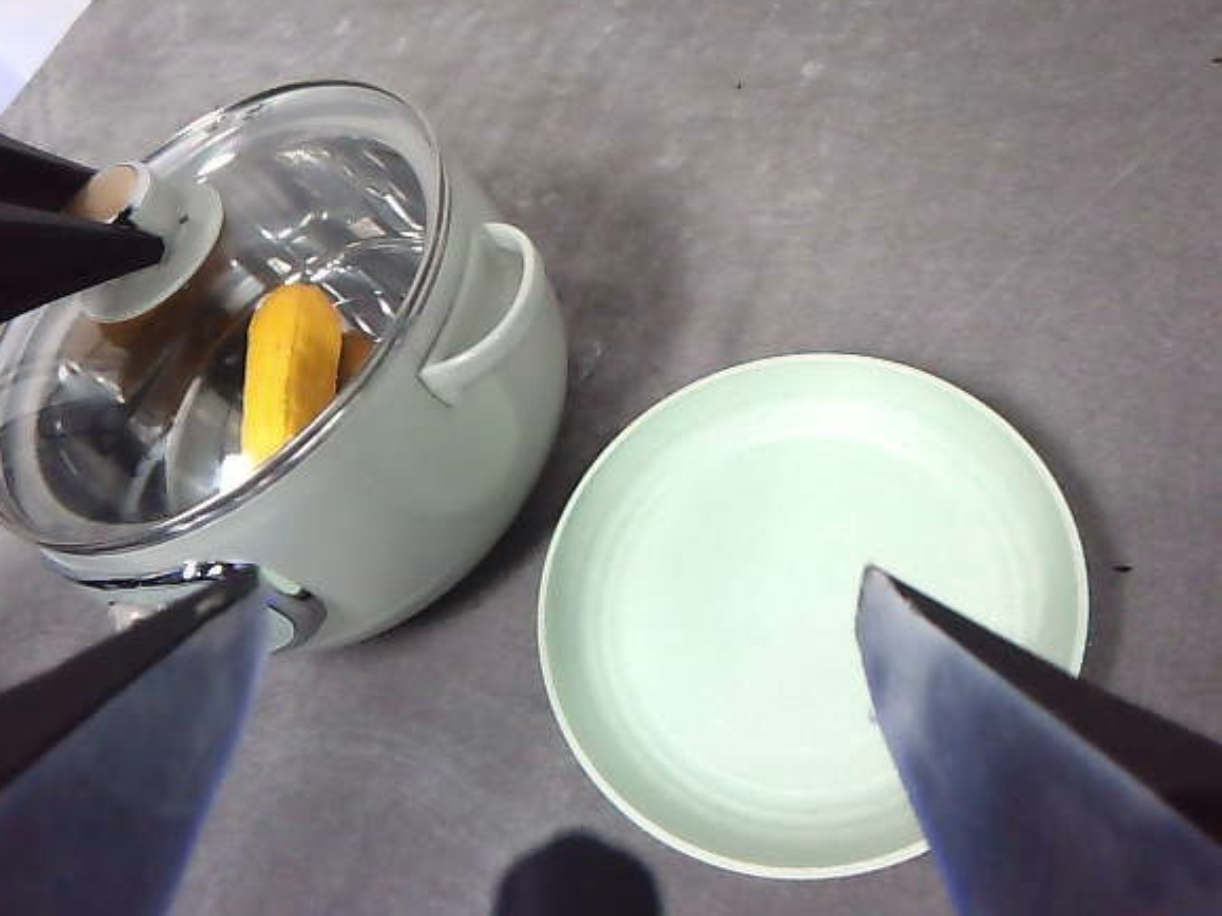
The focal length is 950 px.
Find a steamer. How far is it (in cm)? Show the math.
Position in the image: (421, 473)
Endpoints: (115, 605), (453, 183)
Size in pixels = √((453 - 115)² + (605 - 183)²) = 541 px
Actual size ≈ 20.8 cm
Distance = focal length · actual size / size in pixels = 950 · 20.8 / 541 = 36.5 cm
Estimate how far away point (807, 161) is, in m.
0.48
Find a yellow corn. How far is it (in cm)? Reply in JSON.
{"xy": [290, 366], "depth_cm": 43.4}
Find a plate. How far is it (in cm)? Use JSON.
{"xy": [811, 600], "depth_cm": 36.3}
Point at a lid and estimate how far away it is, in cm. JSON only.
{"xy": [357, 178], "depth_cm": 45.3}
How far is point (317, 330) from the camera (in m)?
0.46
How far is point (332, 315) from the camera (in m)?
0.48
